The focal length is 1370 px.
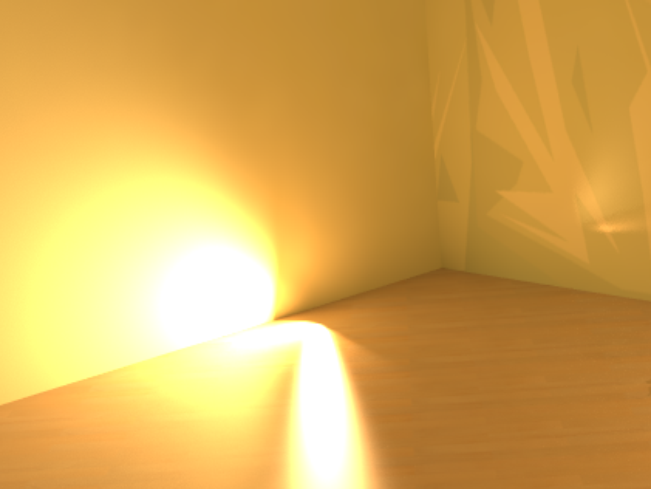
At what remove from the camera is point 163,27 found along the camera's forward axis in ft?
14.7

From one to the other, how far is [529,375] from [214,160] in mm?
1334

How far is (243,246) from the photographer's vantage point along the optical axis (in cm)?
479

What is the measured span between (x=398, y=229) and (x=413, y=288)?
25 cm

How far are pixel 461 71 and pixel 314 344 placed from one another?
1.29m

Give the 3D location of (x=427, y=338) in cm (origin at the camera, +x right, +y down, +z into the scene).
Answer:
(34, 31, 454)

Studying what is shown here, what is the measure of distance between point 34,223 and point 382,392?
1.18 metres

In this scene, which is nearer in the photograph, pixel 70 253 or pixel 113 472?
pixel 113 472

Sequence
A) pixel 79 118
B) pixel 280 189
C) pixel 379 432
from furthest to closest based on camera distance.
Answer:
pixel 280 189 > pixel 79 118 > pixel 379 432

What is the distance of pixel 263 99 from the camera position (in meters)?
4.78

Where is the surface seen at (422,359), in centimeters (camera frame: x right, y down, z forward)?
(31, 36, 431)

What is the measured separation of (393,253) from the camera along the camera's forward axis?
530 centimetres

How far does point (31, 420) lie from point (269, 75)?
1488mm

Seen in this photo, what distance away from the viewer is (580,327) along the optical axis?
4515mm

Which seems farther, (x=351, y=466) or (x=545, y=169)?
(x=545, y=169)

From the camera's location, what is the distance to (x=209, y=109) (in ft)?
15.2

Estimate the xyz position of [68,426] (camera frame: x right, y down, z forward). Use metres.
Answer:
(-0.74, 0.52, 3.96)

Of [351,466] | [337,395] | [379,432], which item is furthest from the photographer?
[337,395]

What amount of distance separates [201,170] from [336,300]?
2.63 ft

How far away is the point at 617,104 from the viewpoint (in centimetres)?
470

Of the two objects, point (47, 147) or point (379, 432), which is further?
point (47, 147)

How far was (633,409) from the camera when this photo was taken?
371 centimetres

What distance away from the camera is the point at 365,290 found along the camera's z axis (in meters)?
5.21
